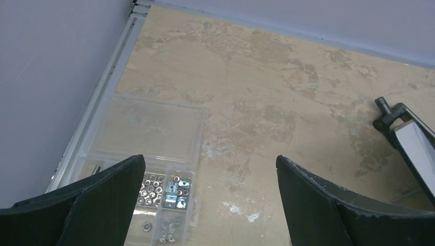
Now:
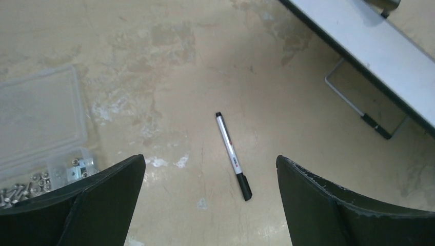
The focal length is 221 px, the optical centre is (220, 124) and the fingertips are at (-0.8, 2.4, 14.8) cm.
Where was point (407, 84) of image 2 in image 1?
out of view
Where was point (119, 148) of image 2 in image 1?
[210, 184]
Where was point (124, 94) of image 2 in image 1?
[230, 144]
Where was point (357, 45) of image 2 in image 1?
out of view
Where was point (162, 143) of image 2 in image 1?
[243, 195]
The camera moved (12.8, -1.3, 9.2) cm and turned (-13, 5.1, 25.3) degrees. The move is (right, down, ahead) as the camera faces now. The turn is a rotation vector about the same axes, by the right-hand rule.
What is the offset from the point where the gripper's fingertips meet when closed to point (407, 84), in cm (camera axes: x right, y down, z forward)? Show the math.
Same point in image 1: out of view, so can't triangulate
Depth ≈ 20.7 cm
Right of the camera ≈ 17.7 cm
Down from the camera ≈ -3.8 cm
From the fingertips = (right, down, depth) − fingertips = (17.7, -3.8, 20.7) − (-0.8, 2.4, 14.8) = (18.5, -6.2, 5.9) cm
Is that point where the fingertips would close? no
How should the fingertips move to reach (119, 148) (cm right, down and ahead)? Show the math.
Same point in image 1: (210, 184)
Lens distortion: small
Without the rotation = (210, 184) rotated by (13, -5.1, -25.3) degrees = (207, 137)
Disparity in x = 207 − 119 = 88 px
Pixels from centre = 207 − 220 = -13 px
Depth = (focal length × move right − pixels from centre × move ahead) ÷ disparity = (221 × 12.8 − (-13) × 9.2) ÷ 88 = (2828.8 − (-119.6)) ÷ 88 = 2948.4 ÷ 88 = 33.5 cm
Right of the camera ≈ -15.5 cm
Down from the camera ≈ 3.6 cm
From the fingertips = (right, down, depth) − fingertips = (-15.5, 3.6, 33.5) − (-0.8, 2.4, 14.8) = (-14.7, 1.2, 18.7) cm
Is that point where the fingertips would close? no
